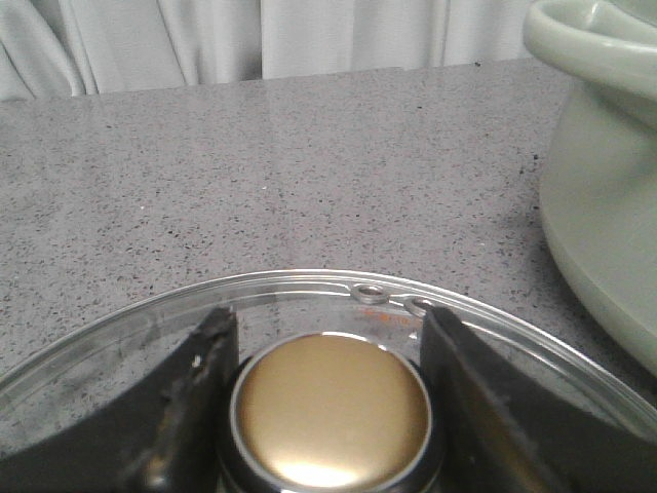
farther from camera: the point at (529,123) than the point at (500,332)?
Options: Yes | No
Answer: Yes
What's farther from the viewpoint: the point at (13,414) or the point at (456,152)?
Options: the point at (13,414) | the point at (456,152)
Answer: the point at (456,152)
What is the depth value of the point at (232,101)?
Options: 44.2 centimetres | 29.1 centimetres | 67.3 centimetres
Answer: 44.2 centimetres
distance from camera to the point at (300,426)?
Options: 18.0 centimetres | 4.2 centimetres | 8.7 centimetres | 37.3 centimetres
Answer: 8.7 centimetres
Say the depth of the point at (192,120).
Options: 41.0 centimetres | 62.7 centimetres
Answer: 41.0 centimetres
Measure the point at (192,120) to the point at (300,426), straight line.
Options: 36.0 centimetres | 12.8 centimetres | 7.6 centimetres | 21.4 centimetres
Answer: 36.0 centimetres
Let me check the distance from the point at (13,414) to the point at (500,332).
Options: 2.3 centimetres | 19.0 centimetres | 4.6 centimetres | 9.4 centimetres
Answer: 19.0 centimetres
